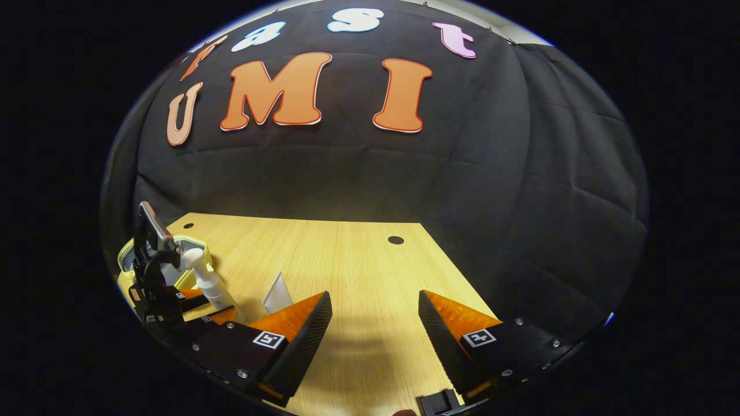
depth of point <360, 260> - 47 cm
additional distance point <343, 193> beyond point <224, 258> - 24 cm
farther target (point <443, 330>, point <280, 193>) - point <280, 193>
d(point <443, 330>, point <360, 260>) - 40 cm
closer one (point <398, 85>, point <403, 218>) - point <398, 85>
